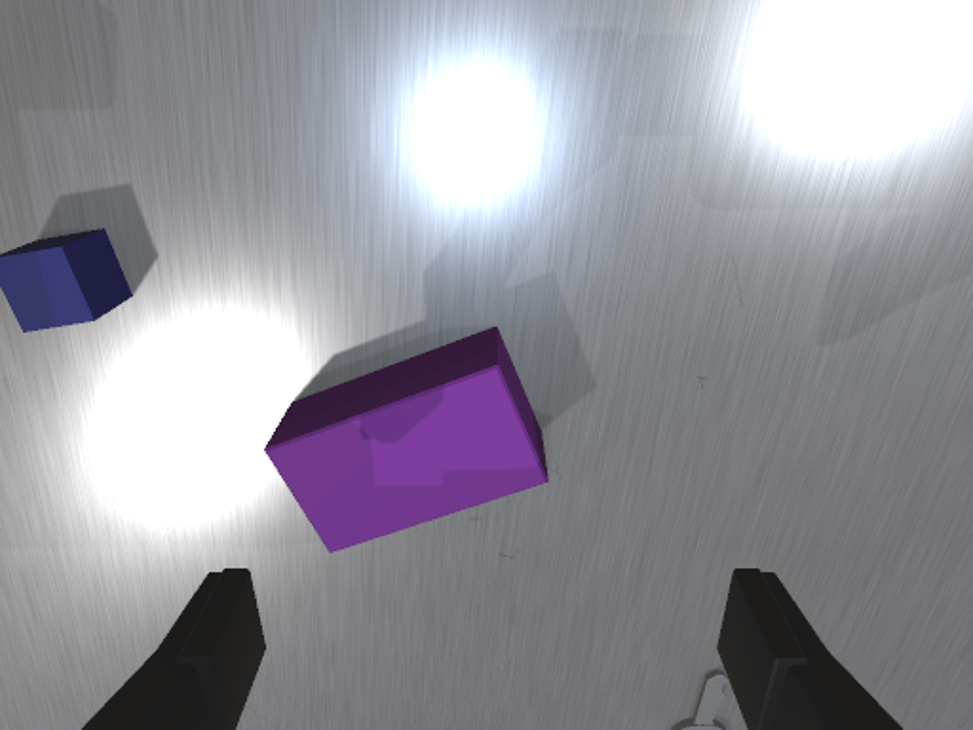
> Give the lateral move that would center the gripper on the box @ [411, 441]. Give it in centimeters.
Left 2.2 centimeters
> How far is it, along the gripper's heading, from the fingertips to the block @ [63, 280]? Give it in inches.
2.2 inches
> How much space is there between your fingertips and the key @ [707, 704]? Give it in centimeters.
16.8 centimeters
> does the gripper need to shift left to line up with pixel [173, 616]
Yes
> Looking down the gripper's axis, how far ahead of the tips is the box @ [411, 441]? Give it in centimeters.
4.6 centimeters
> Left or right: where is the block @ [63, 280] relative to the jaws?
Left
